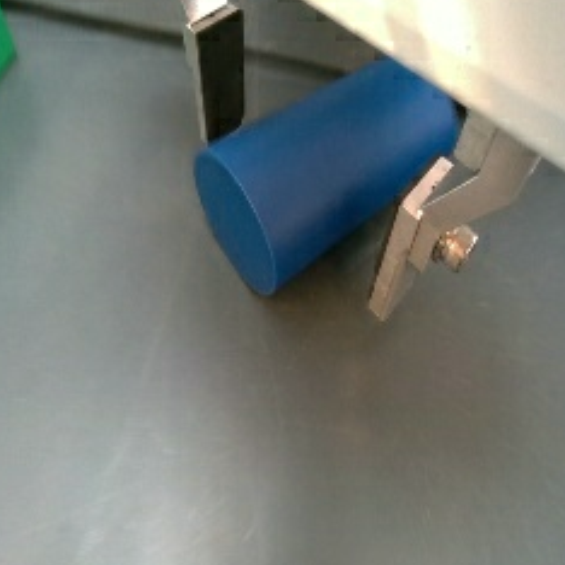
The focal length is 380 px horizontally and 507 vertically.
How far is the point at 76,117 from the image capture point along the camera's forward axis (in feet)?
0.615

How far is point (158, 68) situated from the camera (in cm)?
21.4

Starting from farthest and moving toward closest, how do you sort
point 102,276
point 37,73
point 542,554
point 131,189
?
point 37,73 → point 131,189 → point 102,276 → point 542,554

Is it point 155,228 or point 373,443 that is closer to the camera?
point 373,443

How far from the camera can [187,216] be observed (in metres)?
0.160

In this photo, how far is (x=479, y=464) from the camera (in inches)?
4.70

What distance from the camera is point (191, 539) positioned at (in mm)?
103

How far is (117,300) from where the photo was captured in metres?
0.137

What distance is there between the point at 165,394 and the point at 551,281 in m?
0.156

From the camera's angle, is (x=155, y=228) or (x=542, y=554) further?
(x=155, y=228)

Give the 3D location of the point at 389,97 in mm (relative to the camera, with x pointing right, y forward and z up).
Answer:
(42, 148, 54)

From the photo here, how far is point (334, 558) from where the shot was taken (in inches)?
4.08

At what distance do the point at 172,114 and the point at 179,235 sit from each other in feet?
0.216

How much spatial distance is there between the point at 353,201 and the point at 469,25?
7.4 centimetres

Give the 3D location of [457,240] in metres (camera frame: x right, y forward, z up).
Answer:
(0.048, 0.105, 0.009)

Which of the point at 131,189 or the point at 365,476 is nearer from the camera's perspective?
the point at 365,476

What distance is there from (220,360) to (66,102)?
0.475 feet

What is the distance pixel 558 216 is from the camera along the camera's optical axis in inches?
7.02

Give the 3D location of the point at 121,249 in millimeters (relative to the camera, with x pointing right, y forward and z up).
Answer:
(-64, 149, 10)

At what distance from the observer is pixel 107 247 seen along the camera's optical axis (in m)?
0.149

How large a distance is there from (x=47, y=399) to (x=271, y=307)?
3.06 inches

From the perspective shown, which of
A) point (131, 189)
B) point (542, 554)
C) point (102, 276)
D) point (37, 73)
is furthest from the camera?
point (37, 73)

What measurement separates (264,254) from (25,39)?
205 mm
